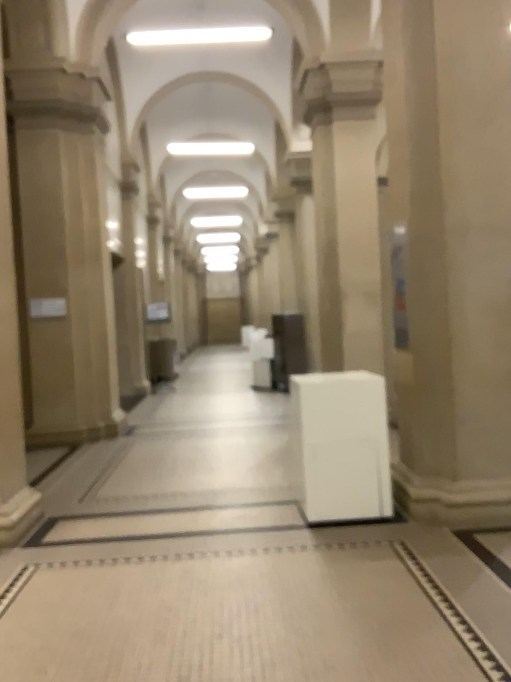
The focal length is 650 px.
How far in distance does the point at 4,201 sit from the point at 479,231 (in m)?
3.29

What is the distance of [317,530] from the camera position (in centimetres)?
439

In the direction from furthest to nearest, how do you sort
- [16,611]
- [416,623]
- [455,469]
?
[455,469] → [16,611] → [416,623]

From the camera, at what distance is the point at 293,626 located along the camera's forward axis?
10.1 feet

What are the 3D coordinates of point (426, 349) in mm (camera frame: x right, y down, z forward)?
(1184, 57, 4521)

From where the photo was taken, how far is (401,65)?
15.0ft

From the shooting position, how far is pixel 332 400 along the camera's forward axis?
4500mm

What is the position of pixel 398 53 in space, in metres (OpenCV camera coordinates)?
(1.02, -2.04, 4.61)

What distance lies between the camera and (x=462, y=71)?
173 inches

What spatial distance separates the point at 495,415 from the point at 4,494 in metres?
3.50

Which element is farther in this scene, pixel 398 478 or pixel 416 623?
pixel 398 478

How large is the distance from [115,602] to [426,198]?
10.5ft

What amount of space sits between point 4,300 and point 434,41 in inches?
137

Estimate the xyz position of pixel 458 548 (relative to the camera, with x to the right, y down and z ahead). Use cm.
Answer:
(123, 125, 394)

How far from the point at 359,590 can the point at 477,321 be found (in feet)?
6.60

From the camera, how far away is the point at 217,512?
4.84 meters

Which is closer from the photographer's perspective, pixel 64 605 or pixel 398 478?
pixel 64 605

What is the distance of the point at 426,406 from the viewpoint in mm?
4591

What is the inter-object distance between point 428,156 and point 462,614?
292 centimetres

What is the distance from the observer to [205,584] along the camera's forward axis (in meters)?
3.60

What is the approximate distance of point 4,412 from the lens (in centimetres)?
459

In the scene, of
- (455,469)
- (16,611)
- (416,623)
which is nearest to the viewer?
(416,623)
